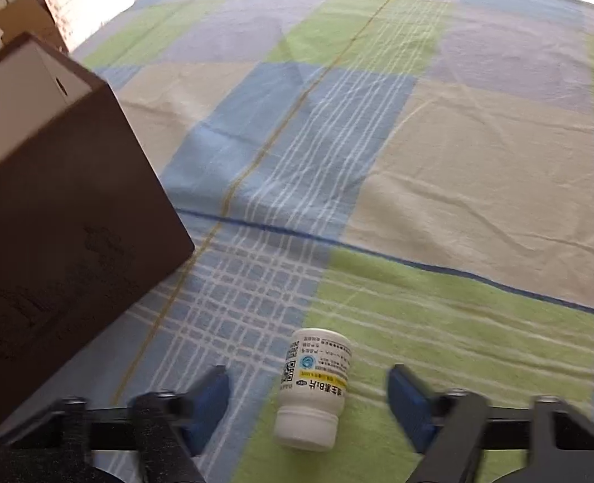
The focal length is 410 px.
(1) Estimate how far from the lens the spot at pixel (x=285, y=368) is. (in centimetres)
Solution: 16.6 cm
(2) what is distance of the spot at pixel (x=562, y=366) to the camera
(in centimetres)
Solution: 16.1 cm
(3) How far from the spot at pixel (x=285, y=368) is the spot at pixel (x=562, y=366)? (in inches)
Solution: 5.1 in
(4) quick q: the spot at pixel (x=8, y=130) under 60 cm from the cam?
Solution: Yep
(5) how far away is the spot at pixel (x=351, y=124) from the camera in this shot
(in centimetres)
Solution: 28.5 cm
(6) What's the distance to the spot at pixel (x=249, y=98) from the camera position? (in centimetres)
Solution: 33.0 cm
